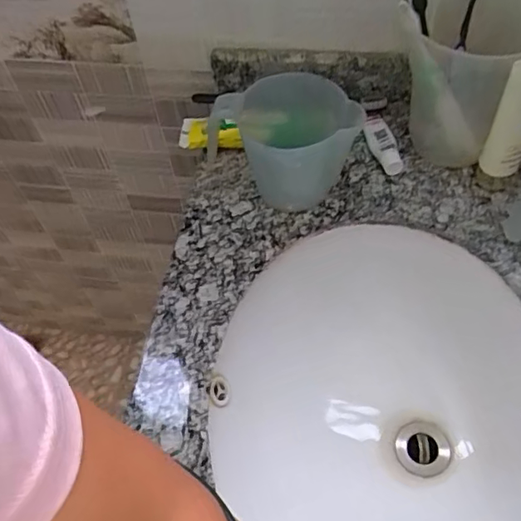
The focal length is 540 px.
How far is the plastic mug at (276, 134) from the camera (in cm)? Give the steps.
Edge pixels: (207, 126), (363, 126)
Actual size ~ 16.6 cm
Apparent size = 363 - 207 = 156 px
Distance from the camera = focal length * actual size / apparent size = 540 * 16.6 / 156 = 57.5 cm
